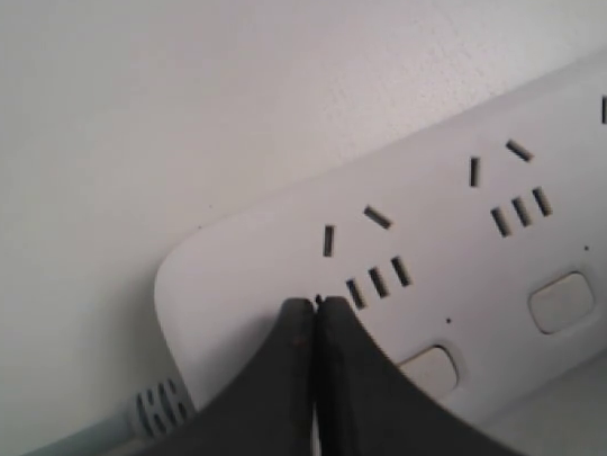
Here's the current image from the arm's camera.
Going straight from the surface at (523,197) to the surface at (498,224) covers 1 centimeter.
The range from the camera to the surface at (558,110) is 15 centimeters.
In this image, the depth of the surface at (284,149) is roughly 16 centimeters.
From where the picture was taken, the surface at (525,437) is about 17 centimeters away.
